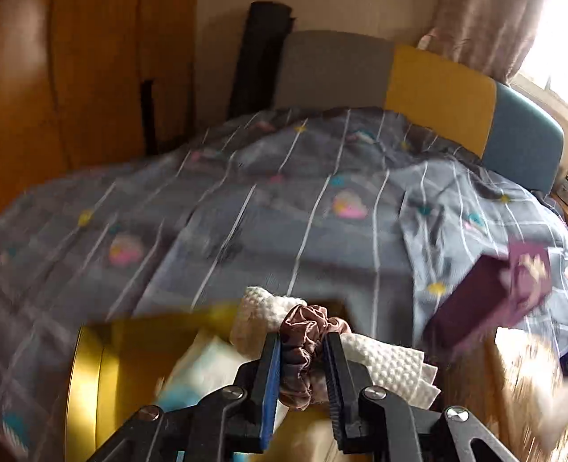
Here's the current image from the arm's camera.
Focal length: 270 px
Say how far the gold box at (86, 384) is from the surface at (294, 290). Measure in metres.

~0.26 metres

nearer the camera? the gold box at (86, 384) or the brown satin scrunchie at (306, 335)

the brown satin scrunchie

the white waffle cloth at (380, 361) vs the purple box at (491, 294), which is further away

the purple box

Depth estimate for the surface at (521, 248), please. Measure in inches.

~8 inches

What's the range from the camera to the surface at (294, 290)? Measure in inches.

~13 inches

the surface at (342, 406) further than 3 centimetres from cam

yes

